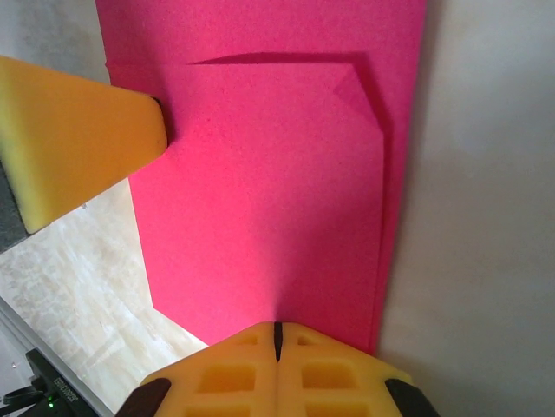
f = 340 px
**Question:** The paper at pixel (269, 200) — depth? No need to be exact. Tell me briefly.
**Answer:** It's 81mm away.

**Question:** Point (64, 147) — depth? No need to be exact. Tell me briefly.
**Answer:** It's 70mm away.

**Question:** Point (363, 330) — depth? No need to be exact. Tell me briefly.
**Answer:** It's 75mm away.

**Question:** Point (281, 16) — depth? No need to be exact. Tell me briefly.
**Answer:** It's 63mm away.

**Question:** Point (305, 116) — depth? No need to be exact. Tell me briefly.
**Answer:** It's 68mm away.

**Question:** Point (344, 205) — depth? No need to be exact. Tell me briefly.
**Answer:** It's 68mm away.

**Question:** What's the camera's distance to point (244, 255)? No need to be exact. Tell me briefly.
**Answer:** 92mm or so.

